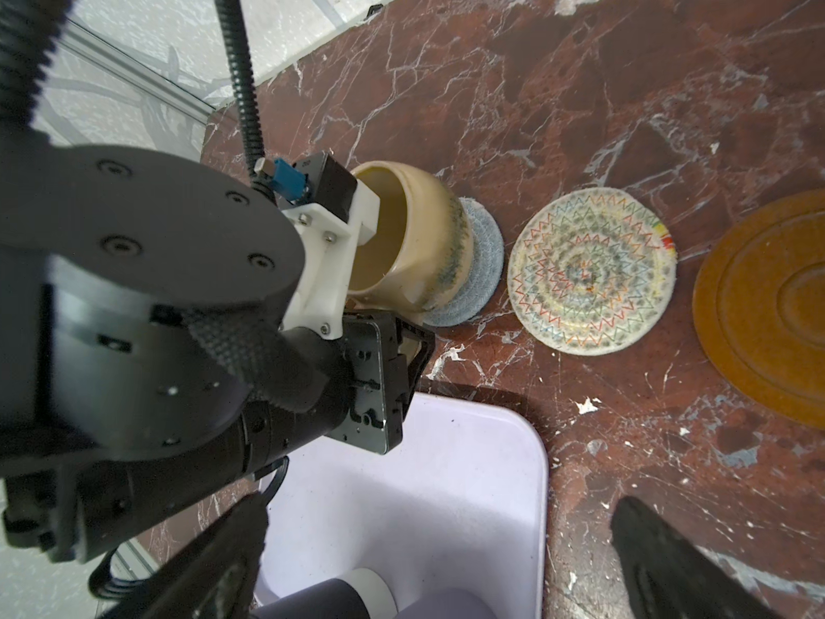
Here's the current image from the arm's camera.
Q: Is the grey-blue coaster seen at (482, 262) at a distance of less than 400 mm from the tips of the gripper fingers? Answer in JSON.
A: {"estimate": true}
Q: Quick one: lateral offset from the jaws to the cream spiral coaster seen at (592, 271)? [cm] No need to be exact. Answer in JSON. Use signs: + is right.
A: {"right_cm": 11}
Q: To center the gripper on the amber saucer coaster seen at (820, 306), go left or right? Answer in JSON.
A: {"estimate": "right"}
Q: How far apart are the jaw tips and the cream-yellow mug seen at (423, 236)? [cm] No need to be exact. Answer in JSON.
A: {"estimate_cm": 15}
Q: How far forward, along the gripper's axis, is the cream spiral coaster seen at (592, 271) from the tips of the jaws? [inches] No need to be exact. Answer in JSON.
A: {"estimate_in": 6}
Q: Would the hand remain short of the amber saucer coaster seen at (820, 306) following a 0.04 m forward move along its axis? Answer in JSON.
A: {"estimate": true}
